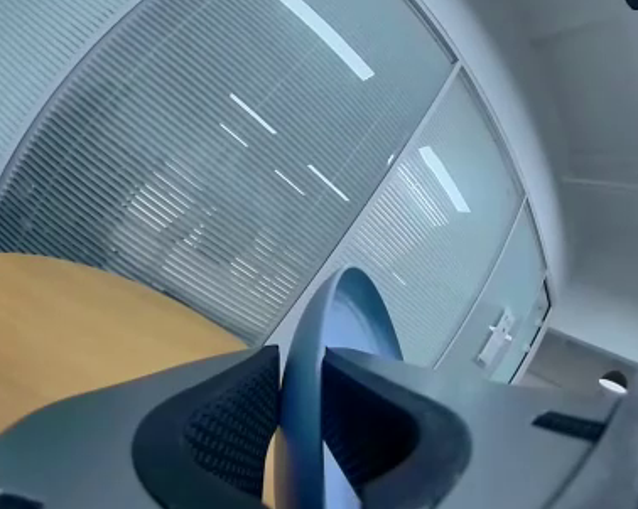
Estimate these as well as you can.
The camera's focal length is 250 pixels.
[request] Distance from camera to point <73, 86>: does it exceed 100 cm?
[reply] no
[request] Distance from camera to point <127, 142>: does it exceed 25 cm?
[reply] yes
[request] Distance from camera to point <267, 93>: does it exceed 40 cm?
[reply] yes
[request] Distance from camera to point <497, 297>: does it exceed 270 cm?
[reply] no
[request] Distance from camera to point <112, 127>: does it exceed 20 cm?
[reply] yes
